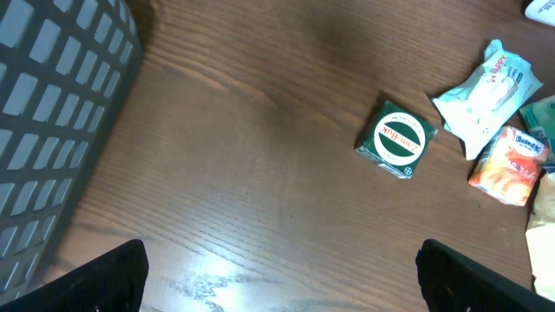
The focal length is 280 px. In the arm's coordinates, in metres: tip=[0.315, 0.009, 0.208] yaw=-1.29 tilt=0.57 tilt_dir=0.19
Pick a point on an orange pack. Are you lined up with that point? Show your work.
Orange pack: at (507, 169)
Spot straight below the gripper: (265, 208)
Offset right in the image ≈ 0.255 m
Offset up in the image ≈ 0.045 m
Image right, in the arm's axes = (cos(yaw), sin(yaw)) = (cos(-1.29), sin(-1.29)) = (0.277, -0.961)
Image up, in the arm's axes = (-sin(yaw), cos(yaw)) = (0.961, 0.277)
Move = offset right × image right + offset up × image up = 0.255 × (0.277, -0.961) + 0.045 × (0.961, 0.277) = (0.114, -0.233) m
Goal = tip + move = (0.315, 0.009) + (0.114, -0.233) = (0.429, -0.224) m
Length of the move = √(0.114² + (-0.233)²) = 0.259 m
Lined up (within 0.02 m)? 0.259 ≥ 0.02, so no
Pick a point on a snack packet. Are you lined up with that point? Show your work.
Snack packet: at (477, 107)
Spot straight below the gripper: (265, 208)
Offset right in the image ≈ 0.221 m
Offset up in the image ≈ 0.110 m
Image right, in the arm's axes = (cos(yaw), sin(yaw)) = (cos(-1.29), sin(-1.29)) = (0.277, -0.961)
Image up, in the arm's axes = (-sin(yaw), cos(yaw)) = (0.961, 0.277)
Move = offset right × image right + offset up × image up = 0.221 × (0.277, -0.961) + 0.110 × (0.961, 0.277) = (0.167, -0.182) m
Goal = tip + move = (0.315, 0.009) + (0.167, -0.182) = (0.482, -0.173) m
Length of the move = √(0.167² + (-0.182)²) = 0.247 m
Lined up (within 0.02 m)? 0.247 ≥ 0.02, so no
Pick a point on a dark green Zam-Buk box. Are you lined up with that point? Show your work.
Dark green Zam-Buk box: at (394, 142)
Spot straight below the gripper: (265, 208)
Offset right in the image ≈ 0.134 m
Offset up in the image ≈ 0.072 m
Image right, in the arm's axes = (cos(yaw), sin(yaw)) = (cos(-1.29), sin(-1.29)) = (0.277, -0.961)
Image up, in the arm's axes = (-sin(yaw), cos(yaw)) = (0.961, 0.277)
Move = offset right × image right + offset up × image up = 0.134 × (0.277, -0.961) + 0.072 × (0.961, 0.277) = (0.106, -0.109) m
Goal = tip + move = (0.315, 0.009) + (0.106, -0.109) = (0.421, -0.100) m
Length of the move = √(0.106² + (-0.109)²) = 0.152 m
Lined up (within 0.02 m)? 0.152 ≥ 0.02, so no
